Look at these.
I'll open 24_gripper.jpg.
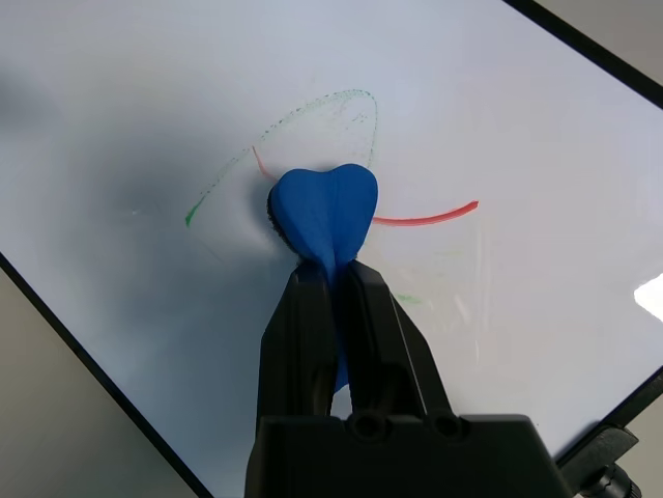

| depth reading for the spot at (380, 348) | 8.9 centimeters |
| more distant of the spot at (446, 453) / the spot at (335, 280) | the spot at (335, 280) |
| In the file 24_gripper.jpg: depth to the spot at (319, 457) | 6.1 centimeters |
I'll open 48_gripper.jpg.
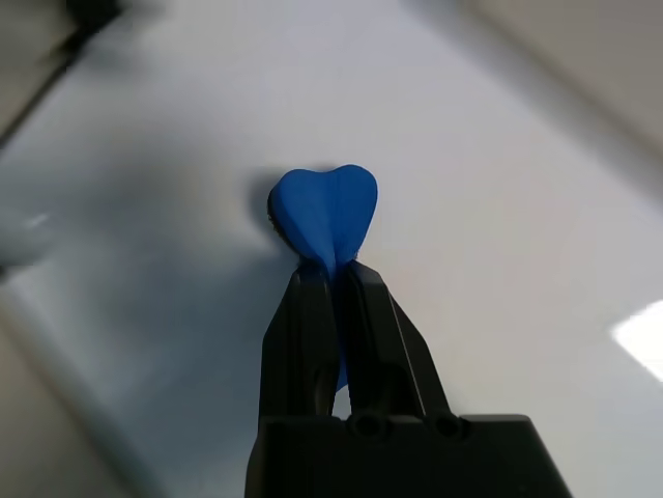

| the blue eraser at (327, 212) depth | 13.8 centimeters |
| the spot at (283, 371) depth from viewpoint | 8.4 centimeters |
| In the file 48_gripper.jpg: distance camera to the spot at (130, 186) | 17.9 centimeters |
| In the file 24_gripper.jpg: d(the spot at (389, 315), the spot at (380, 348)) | 1.3 centimeters |
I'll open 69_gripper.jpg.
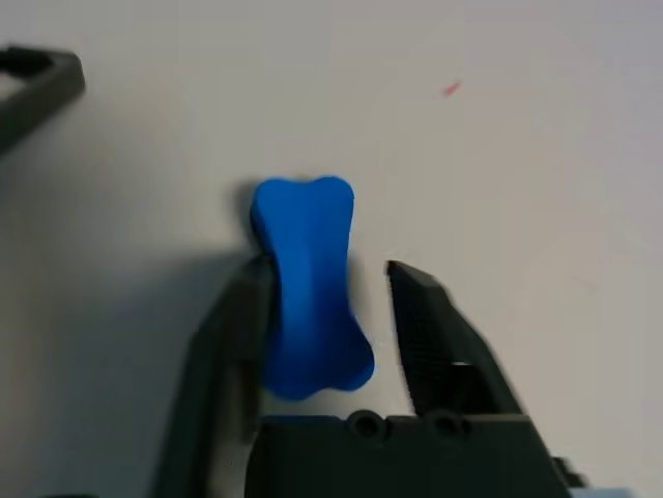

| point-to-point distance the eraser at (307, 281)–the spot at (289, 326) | 1.3 centimeters |
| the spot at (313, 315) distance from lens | 11.2 centimeters |
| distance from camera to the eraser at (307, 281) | 11.4 centimeters |
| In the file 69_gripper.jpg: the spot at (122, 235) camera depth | 13.0 centimeters |
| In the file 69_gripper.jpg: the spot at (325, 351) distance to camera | 11.2 centimeters |
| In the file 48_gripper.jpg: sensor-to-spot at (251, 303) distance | 17.2 centimeters |
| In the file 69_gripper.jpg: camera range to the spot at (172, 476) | 5.7 centimeters |
